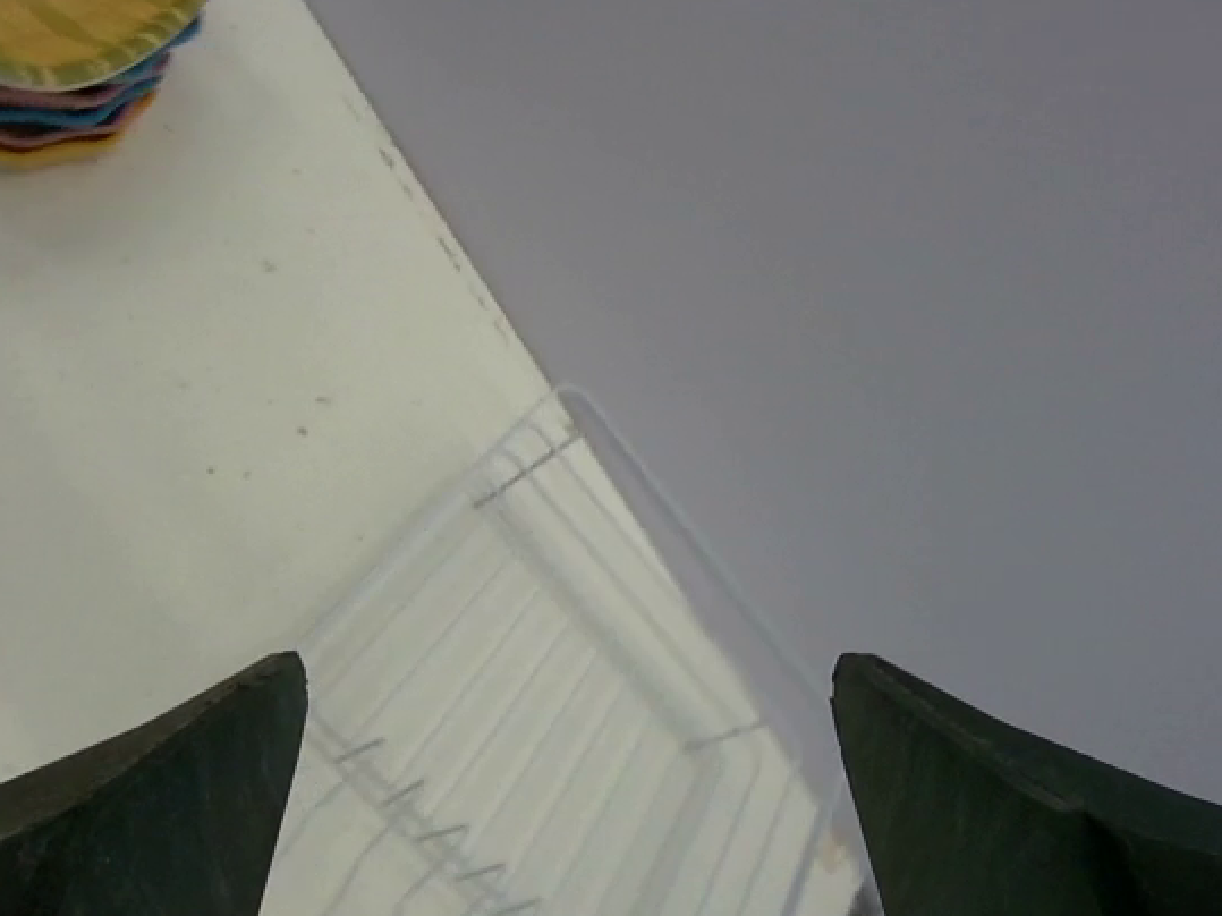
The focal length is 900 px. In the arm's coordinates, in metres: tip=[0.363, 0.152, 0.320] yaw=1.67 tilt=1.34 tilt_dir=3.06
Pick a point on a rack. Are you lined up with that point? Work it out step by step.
Rack: pixel (556, 851)
Where the gripper would land if lowered vertically: (126, 850)
Error right in the image: about 0.236 m
Error up in the image: about 0.012 m
Image right, in the arm's axes = (cos(yaw), sin(yaw)) = (cos(1.67), sin(1.67)) = (-0.099, 0.995)
Image up, in the arm's axes = (-sin(yaw), cos(yaw)) = (-0.995, -0.099)
Move = error right * image right + error up * image up = 0.236 * (-0.099, 0.995) + 0.012 * (-0.995, -0.099) = (-0.035, 0.234) m
Goal = tip + move = (0.363, 0.152) + (-0.035, 0.234) = (0.328, 0.386) m
Distance to move = sqrt((-0.035)^2 + 0.234^2) = 0.237 m
Lined up (within 0.02 m)? 0.237 >= 0.02, so no
